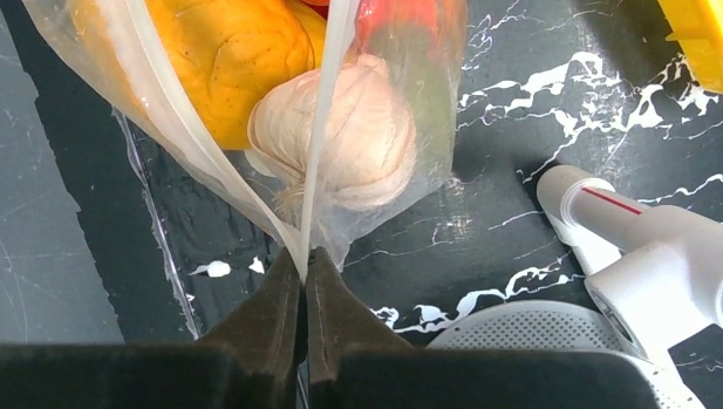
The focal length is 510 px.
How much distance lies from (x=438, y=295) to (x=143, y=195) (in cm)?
22.2

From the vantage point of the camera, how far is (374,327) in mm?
90

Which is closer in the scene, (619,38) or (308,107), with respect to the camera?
(308,107)

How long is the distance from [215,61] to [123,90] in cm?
3.5

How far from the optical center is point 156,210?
34.4cm

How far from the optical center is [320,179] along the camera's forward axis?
0.442ft

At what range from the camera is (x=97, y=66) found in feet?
0.398

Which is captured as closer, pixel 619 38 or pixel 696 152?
pixel 619 38

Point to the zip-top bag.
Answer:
[418, 38]

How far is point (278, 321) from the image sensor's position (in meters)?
0.090

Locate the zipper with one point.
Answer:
[325, 83]

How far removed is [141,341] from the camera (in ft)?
1.219

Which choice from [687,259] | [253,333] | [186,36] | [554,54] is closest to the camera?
[253,333]

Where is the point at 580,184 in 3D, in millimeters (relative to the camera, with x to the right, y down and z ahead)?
(126, -12, 309)

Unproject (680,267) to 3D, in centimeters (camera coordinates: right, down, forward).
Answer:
(12.5, 2.5, 21.3)

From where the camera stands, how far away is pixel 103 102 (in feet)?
1.049

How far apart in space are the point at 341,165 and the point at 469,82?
0.222 m

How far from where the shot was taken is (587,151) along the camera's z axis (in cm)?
35.4

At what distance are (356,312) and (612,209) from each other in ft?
0.720
